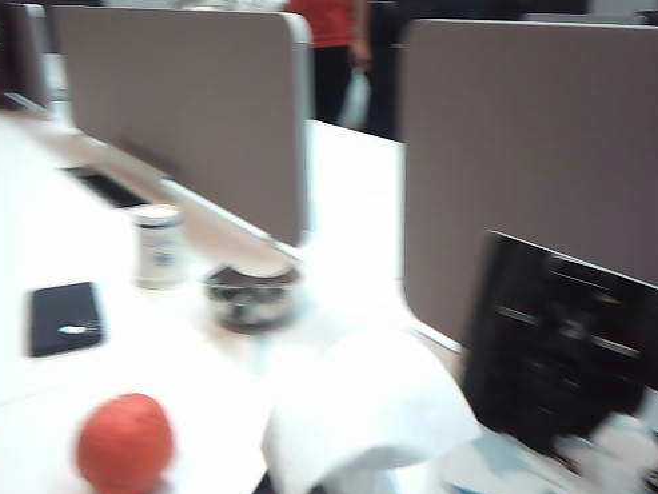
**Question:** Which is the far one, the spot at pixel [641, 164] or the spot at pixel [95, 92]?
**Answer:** spot at pixel [95, 92]

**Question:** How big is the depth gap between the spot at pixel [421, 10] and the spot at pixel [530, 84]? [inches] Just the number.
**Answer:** 65.1

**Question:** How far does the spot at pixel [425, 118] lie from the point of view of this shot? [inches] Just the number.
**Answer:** 23.5

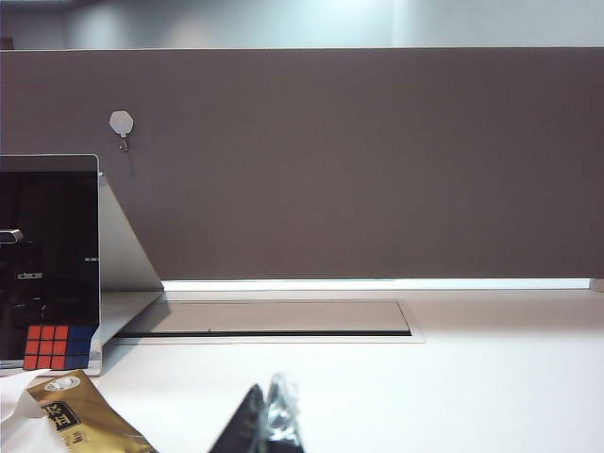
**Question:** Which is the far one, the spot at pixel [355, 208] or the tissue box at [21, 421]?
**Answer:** spot at pixel [355, 208]

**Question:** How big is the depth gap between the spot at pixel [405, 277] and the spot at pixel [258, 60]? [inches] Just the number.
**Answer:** 3.8

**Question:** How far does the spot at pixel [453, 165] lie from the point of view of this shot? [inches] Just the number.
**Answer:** 23.5

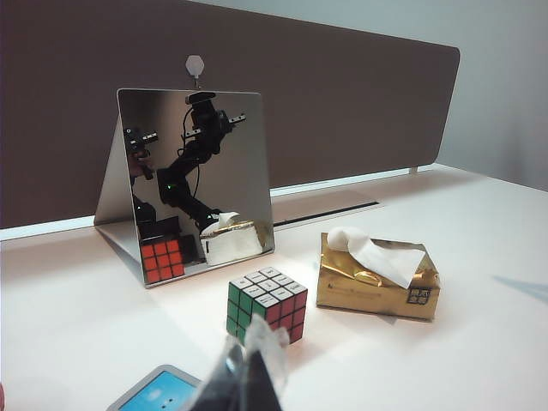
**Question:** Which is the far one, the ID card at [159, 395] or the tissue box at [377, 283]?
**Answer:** tissue box

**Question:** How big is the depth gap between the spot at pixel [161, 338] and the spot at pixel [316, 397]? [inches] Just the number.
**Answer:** 2.3

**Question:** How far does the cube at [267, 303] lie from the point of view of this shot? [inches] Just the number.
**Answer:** 13.9

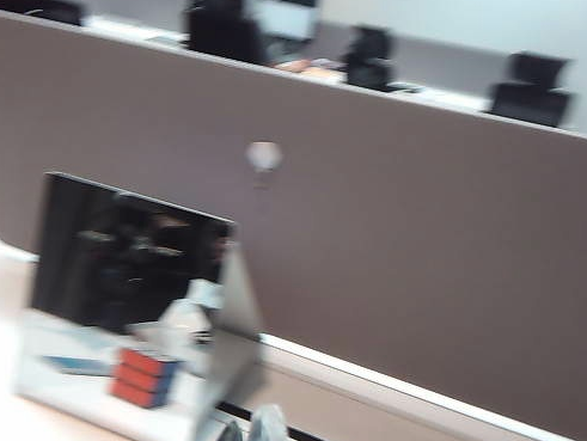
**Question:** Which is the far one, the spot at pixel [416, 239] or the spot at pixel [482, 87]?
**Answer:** spot at pixel [482, 87]

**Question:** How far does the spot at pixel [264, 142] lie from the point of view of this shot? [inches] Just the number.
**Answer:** 23.9

